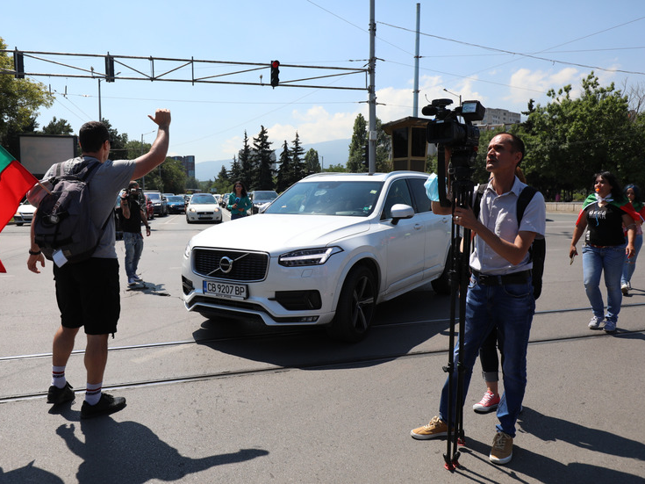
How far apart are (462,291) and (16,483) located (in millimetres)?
2681

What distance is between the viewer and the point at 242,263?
5.17 metres

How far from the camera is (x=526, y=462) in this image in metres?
3.15

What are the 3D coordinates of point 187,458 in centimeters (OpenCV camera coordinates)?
(-80, 128, 314)

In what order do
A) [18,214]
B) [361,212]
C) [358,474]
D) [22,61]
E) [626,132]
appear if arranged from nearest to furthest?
[358,474], [361,212], [22,61], [18,214], [626,132]

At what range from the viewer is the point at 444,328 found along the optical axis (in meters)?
6.09

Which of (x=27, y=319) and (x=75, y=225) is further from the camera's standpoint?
(x=27, y=319)

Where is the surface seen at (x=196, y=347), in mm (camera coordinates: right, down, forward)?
(-1264, 1053, 5311)

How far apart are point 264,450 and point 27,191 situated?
2.28 meters

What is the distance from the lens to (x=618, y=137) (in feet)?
148

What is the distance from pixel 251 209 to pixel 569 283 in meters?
7.27

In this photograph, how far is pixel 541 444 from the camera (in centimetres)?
338

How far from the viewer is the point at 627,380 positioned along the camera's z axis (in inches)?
177

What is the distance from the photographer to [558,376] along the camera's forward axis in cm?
459

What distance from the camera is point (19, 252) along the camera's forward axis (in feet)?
45.4

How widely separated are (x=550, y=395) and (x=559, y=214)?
3904 cm

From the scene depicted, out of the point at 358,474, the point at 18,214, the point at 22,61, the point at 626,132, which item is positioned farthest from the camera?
the point at 626,132

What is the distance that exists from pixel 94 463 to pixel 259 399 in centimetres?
127

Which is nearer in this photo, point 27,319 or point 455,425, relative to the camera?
point 455,425

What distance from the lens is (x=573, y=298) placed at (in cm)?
793

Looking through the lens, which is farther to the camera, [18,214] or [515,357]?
[18,214]

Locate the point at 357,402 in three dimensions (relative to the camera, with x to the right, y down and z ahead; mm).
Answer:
(258, 1185, 3943)

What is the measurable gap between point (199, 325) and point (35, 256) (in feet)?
8.97
